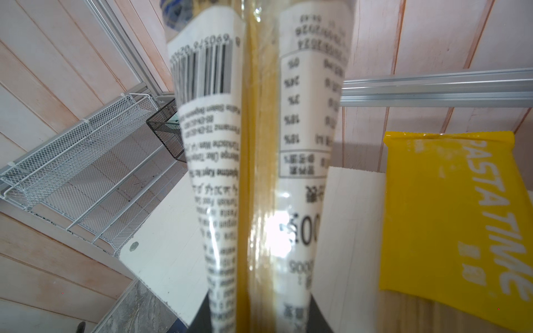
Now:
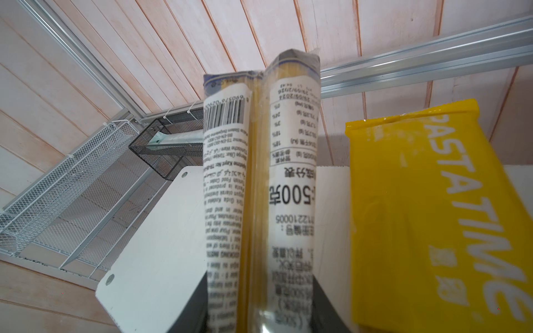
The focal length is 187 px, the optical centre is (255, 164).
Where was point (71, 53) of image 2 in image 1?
[98, 18]
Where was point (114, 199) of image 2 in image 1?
[120, 171]
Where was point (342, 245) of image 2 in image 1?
[374, 236]
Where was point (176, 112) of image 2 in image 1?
hidden
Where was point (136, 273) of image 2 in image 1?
[165, 241]
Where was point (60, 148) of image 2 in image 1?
[75, 111]
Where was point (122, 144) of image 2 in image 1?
[138, 117]
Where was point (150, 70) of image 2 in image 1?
hidden
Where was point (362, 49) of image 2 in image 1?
[396, 68]
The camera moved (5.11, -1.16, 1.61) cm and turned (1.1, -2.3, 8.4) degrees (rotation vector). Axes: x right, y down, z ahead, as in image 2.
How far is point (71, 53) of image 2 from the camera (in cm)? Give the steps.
Same point in image 1: (98, 18)
Lens distortion: small, but non-square pixels can throw off triangulation
Depth: about 49.4 cm
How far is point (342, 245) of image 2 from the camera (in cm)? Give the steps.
Same point in image 1: (374, 236)
Lens distortion: small
Corrected for the turn = (374, 236) rotated by (-1.1, 2.3, -8.4) degrees = (396, 223)
Shift in x = 396 - 342 = 54 px
Pixels from centre = 396 - 255 = 141 px
Depth = (focal length * move right - pixels from centre * move ahead) / shift = (187 * 5.11 - 141 * 1.61) / 54 = (955.57 - 227.01) / 54 = 728.56 / 54 = 13.5 cm
